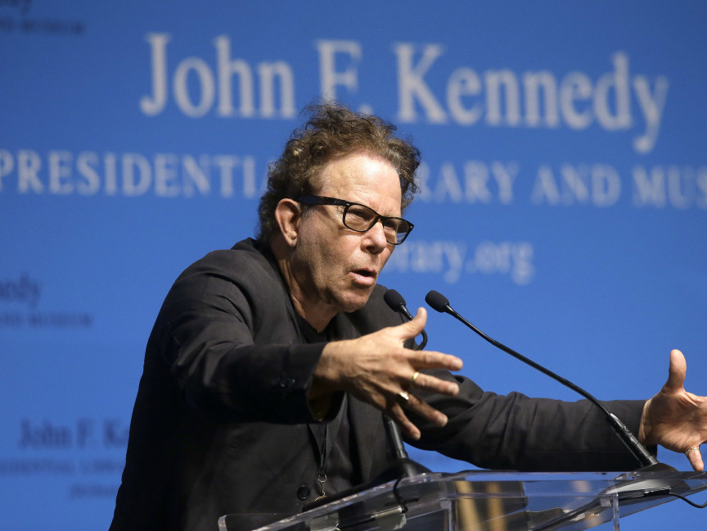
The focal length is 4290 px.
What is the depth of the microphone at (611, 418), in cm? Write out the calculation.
Opposite edges: (432, 291), (661, 464)
Real size across the line of sight ≈ 36.0 cm
Apparent size = sqrt((661 - 432)^2 + (464 - 291)^2) = 287 px
Distance = focal length * real size / apparent size = 4290 * 36.0 / 287 = 538.1 cm
